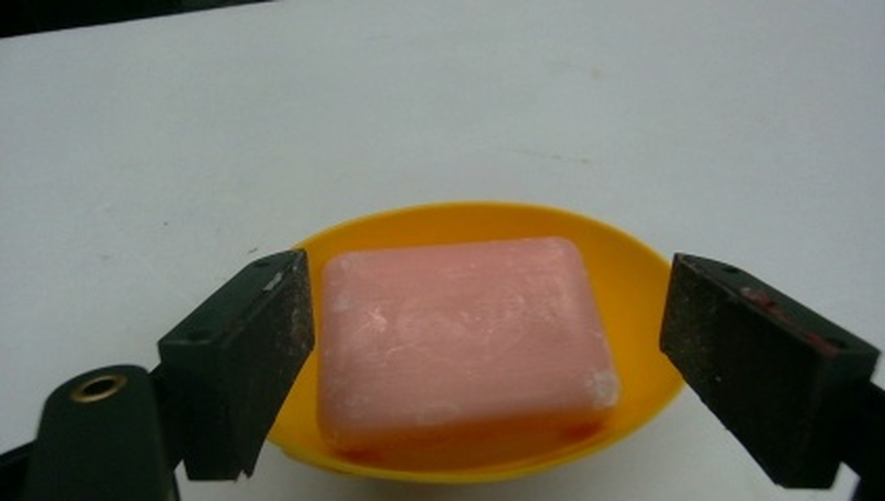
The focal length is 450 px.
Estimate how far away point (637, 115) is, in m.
0.24
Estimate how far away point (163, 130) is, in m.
0.23
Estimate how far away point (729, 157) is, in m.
0.22
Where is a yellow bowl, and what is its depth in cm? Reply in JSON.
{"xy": [629, 270], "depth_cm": 13.5}
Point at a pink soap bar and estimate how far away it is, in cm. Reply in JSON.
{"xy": [466, 360], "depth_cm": 11.3}
